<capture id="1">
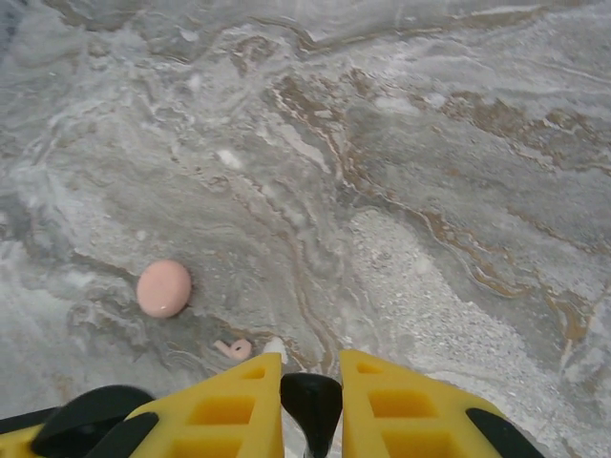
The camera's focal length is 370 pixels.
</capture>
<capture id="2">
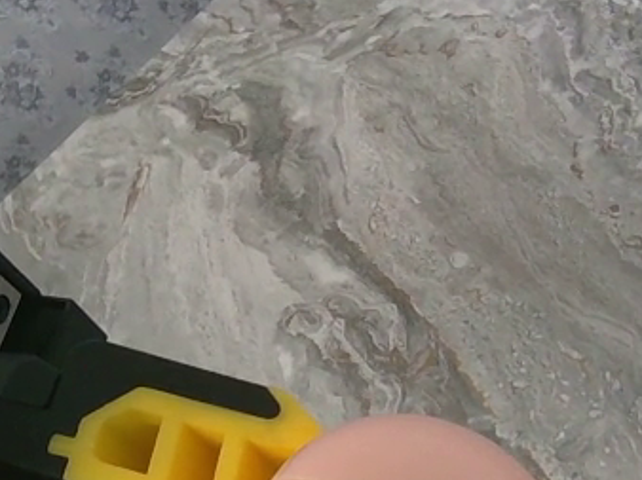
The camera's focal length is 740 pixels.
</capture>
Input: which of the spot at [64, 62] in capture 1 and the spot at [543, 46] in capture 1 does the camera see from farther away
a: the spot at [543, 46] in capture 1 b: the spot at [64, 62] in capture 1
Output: b
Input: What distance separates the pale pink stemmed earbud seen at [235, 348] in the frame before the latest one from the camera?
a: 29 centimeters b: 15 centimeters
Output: a
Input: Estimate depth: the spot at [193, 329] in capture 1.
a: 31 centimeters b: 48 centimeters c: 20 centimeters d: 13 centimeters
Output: a
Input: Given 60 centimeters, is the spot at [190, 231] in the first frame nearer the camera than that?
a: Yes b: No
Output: a
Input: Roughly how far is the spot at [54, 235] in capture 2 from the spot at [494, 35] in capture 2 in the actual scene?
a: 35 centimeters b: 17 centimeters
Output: a
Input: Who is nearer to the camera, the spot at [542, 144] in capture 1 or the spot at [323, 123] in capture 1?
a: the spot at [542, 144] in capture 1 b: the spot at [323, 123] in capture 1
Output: a
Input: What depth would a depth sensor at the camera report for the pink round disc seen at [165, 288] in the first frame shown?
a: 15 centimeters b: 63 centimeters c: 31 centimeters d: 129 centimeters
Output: c
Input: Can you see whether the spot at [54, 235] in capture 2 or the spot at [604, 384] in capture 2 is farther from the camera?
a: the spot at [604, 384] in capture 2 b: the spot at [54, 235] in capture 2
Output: b
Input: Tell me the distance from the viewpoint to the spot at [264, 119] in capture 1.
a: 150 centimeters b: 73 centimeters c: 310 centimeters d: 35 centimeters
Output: d
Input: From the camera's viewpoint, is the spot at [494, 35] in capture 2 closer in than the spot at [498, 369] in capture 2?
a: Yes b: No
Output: b
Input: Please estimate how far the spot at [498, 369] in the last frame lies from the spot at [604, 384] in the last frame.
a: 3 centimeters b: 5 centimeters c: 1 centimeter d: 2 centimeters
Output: b
